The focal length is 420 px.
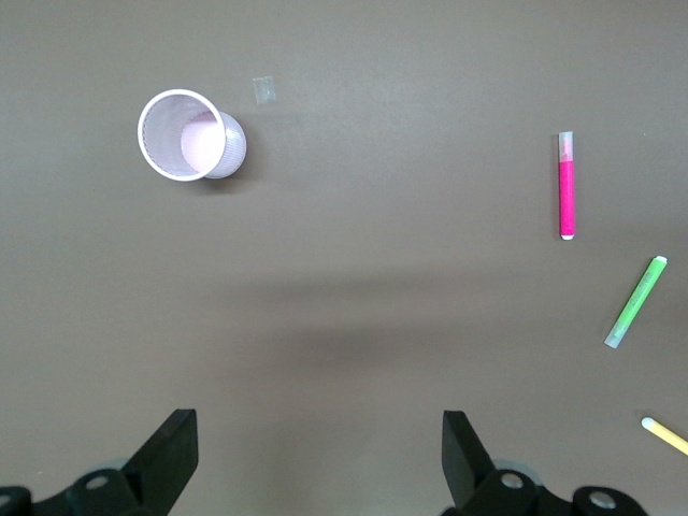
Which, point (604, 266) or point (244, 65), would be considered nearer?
point (244, 65)

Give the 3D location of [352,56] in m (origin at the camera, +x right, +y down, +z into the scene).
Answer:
(0.006, -0.246, 0.494)

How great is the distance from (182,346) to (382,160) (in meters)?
0.36

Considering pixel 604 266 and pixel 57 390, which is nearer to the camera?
pixel 604 266

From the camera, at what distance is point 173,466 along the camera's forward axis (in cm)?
13.0

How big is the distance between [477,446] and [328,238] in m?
0.43

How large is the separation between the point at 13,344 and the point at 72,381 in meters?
0.09

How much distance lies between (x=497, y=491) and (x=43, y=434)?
2.351 feet

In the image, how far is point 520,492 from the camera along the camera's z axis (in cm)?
9.9

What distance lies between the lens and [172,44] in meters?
0.49

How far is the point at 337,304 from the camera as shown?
1.814 feet

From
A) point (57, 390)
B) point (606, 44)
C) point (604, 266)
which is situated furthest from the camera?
point (57, 390)

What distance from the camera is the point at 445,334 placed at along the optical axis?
1.830ft

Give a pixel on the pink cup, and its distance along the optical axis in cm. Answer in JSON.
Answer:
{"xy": [191, 135], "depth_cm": 51.4}

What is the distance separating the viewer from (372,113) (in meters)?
0.51

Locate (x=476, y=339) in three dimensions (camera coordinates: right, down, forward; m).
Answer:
(0.174, 0.103, 0.558)

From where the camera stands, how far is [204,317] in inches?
22.05

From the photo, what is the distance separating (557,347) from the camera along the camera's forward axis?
1.831 feet
